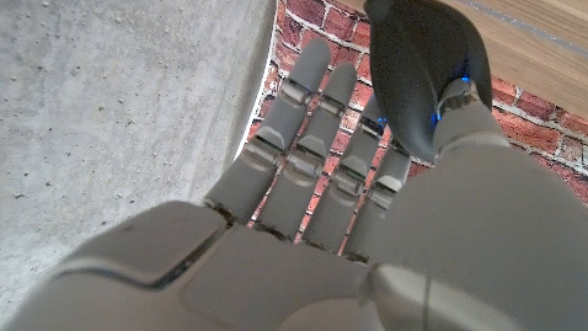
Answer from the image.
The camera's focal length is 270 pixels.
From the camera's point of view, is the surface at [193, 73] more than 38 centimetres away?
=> Yep
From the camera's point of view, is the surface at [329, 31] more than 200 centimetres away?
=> Nope
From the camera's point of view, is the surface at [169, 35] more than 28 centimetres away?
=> Yep
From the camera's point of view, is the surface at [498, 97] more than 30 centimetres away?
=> Yep
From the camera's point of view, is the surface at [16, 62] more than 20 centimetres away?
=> Yep
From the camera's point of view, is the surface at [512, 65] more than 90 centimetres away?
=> Nope
